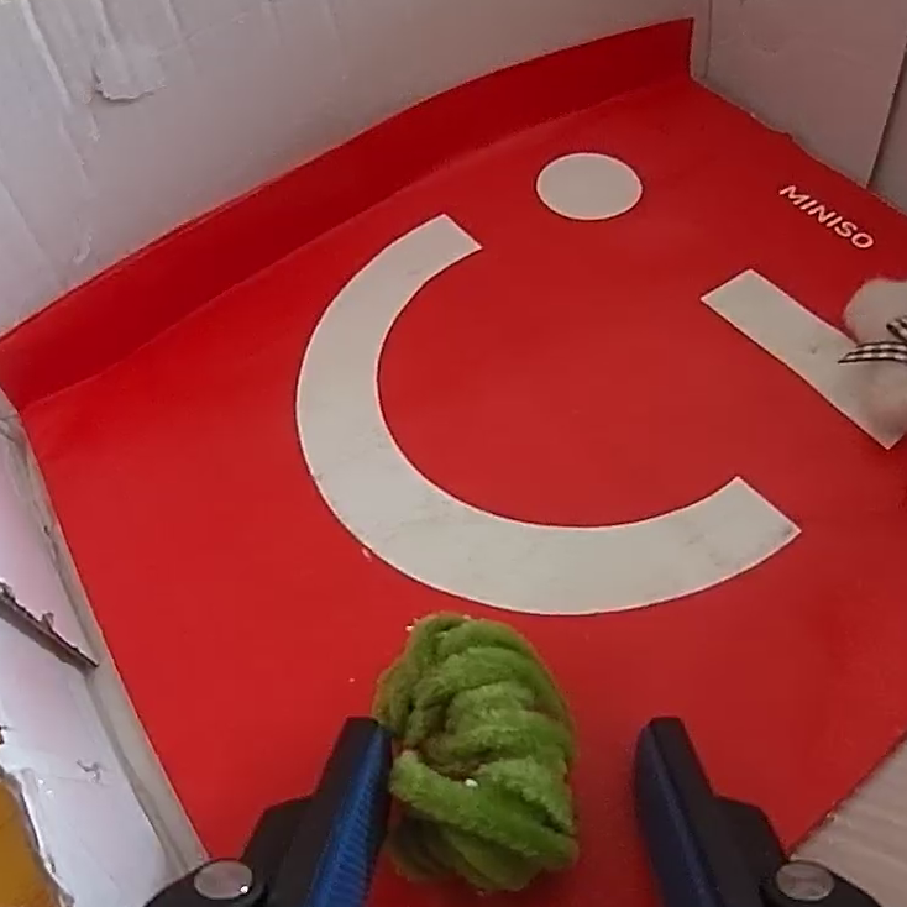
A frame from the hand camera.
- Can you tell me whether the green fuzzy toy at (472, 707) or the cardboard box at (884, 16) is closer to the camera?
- the green fuzzy toy
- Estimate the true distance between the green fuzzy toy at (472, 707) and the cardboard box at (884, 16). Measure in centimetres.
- 22.4 cm
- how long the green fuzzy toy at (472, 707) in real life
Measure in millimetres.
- 44 mm
